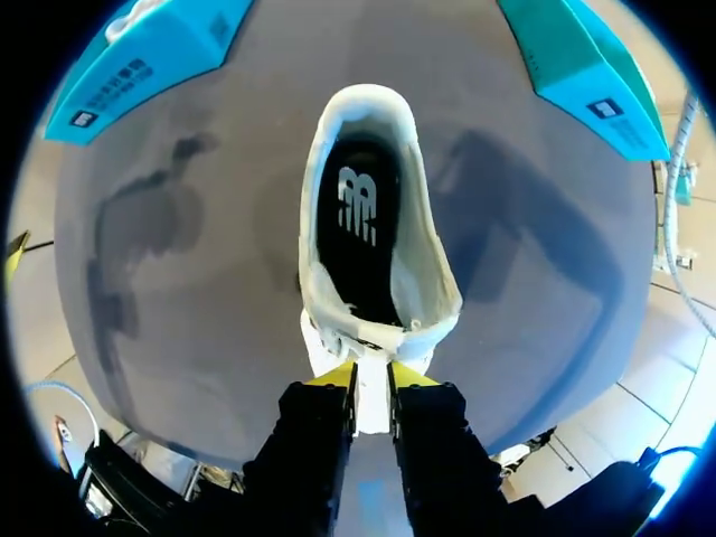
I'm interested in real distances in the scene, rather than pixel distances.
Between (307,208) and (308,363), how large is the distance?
175mm

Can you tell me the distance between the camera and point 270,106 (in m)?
0.174

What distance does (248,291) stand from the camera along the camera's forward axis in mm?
212

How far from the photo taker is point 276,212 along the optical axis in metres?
0.199

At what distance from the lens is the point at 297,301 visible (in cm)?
22.0

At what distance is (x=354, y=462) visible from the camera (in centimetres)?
28.5

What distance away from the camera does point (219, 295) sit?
0.208 meters

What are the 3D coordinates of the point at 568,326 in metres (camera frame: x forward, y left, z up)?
(0.281, -0.319, -0.084)

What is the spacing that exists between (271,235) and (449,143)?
19.7 cm

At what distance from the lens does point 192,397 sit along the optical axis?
0.754ft

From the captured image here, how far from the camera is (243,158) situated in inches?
7.20

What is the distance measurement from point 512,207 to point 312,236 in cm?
22.2

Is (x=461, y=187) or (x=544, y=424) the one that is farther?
(x=544, y=424)

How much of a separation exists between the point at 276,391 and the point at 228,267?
152 millimetres

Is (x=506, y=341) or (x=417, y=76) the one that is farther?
(x=506, y=341)

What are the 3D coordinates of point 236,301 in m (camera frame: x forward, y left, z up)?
(0.212, 0.140, -0.027)
